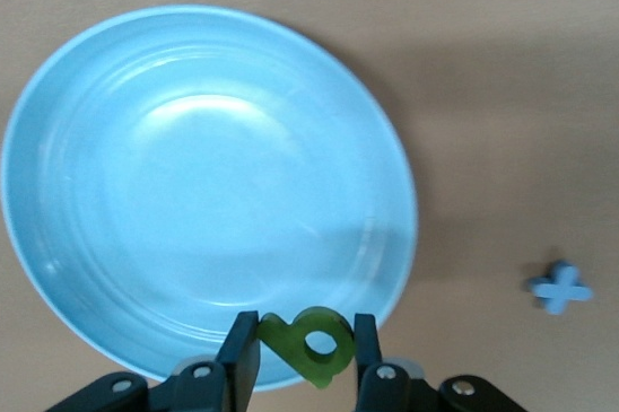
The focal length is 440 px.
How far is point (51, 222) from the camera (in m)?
0.23
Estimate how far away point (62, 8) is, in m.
0.20
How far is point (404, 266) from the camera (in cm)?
20.9
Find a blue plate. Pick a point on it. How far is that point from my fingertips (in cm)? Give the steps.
Where the fingertips would meet: pixel (304, 354), depth ≈ 16.4 cm
Blue plate: pixel (201, 172), depth ≈ 22.4 cm
Ahead = object depth − fingertip depth = 22.4 − 16.4 = 6.0 cm
Right of the fingertips ≈ -5.7 cm
Down from the fingertips ≈ -7.1 cm
Straight-line distance = √(ahead² + right² + down²) = √(6.0² + (-5.7)² + (-7.1)²) = 10.9 cm
